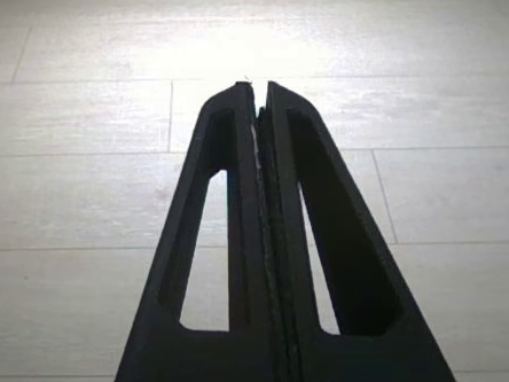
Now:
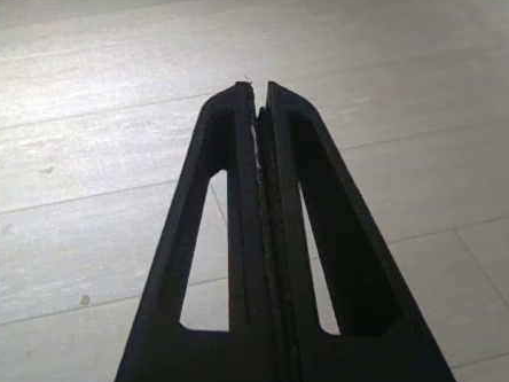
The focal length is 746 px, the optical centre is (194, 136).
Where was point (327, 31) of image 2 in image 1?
out of view
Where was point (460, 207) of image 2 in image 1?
out of view
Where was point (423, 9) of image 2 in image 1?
out of view
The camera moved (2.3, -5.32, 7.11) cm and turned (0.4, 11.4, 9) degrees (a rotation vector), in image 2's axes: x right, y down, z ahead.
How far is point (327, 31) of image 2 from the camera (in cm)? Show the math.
Match in image 1: out of view, so can't triangulate
Estimated depth ≈ 140.0 cm
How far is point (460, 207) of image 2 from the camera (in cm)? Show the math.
Match in image 1: out of view, so can't triangulate
Estimated depth ≈ 104.0 cm
